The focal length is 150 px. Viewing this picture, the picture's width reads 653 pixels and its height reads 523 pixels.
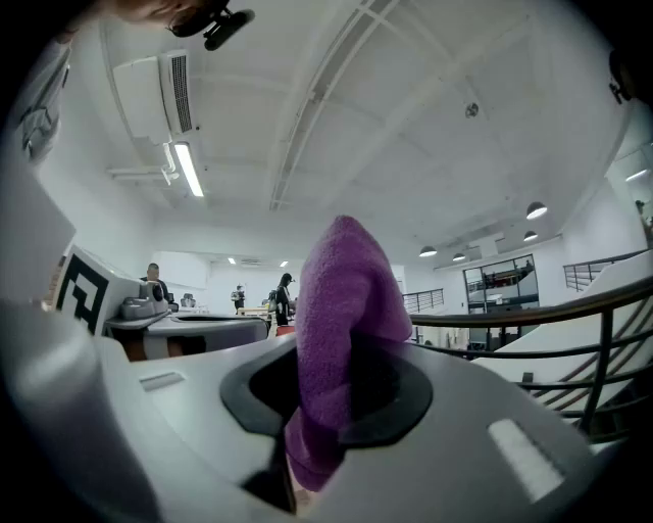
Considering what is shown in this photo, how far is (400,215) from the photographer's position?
14.453 feet

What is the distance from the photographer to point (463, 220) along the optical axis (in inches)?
170.73

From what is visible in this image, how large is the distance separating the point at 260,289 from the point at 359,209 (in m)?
6.022

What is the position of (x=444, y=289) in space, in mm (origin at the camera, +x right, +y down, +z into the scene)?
(5803, 1751, 6783)

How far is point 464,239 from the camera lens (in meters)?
5.601

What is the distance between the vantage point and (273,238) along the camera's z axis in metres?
3.757

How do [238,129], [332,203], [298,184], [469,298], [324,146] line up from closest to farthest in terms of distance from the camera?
[238,129], [324,146], [298,184], [332,203], [469,298]

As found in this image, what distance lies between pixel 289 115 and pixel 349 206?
9.034 feet

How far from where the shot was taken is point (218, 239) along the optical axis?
3.152m

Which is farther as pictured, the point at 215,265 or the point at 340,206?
the point at 215,265

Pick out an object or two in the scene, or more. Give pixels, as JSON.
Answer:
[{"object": "curved handrail", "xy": [559, 310]}]

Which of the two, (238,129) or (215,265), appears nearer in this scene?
(238,129)

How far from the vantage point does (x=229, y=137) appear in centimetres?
172.6

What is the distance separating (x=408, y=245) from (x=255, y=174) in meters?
5.675

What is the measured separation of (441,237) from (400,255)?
7.117 feet

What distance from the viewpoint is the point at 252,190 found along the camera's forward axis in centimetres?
295.6

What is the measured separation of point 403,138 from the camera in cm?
206.2

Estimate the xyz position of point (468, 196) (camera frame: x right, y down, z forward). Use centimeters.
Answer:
(381.9, -164.3, 327.0)
